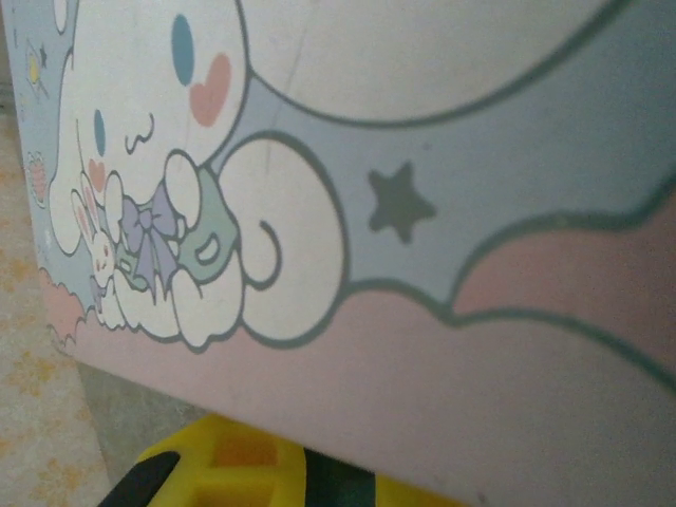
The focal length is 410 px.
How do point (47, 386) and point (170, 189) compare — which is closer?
point (170, 189)

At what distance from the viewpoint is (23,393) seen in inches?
20.54

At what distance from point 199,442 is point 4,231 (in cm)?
67.3

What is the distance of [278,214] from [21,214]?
0.70 meters

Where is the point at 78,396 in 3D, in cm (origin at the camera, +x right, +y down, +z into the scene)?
(-35.9, 19.9, 55.6)

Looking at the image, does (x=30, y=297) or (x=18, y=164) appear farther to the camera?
(x=18, y=164)

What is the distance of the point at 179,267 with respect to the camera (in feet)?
0.25

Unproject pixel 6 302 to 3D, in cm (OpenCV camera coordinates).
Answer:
(-44.5, 7.0, 54.3)

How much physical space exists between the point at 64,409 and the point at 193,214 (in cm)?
62.2

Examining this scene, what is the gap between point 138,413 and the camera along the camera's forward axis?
347 mm

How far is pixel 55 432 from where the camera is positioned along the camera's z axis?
528mm

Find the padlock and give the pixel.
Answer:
(343, 491)

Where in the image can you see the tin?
(424,212)

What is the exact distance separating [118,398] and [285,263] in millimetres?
404

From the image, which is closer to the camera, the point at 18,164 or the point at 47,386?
the point at 47,386

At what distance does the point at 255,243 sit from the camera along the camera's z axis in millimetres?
61

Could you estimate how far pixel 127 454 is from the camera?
1.296 ft

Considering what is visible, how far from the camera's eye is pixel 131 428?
0.37m

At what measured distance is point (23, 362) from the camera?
20.96 inches
